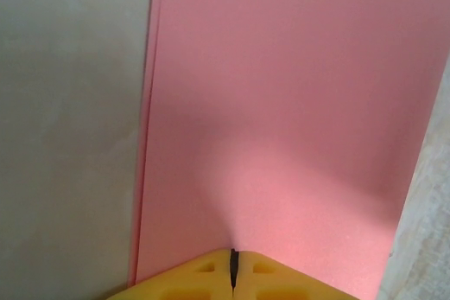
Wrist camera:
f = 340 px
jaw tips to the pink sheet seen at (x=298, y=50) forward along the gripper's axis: 22 millimeters
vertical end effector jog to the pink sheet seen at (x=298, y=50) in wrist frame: Up: 55 millimeters
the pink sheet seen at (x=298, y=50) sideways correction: Right: 17 millimeters
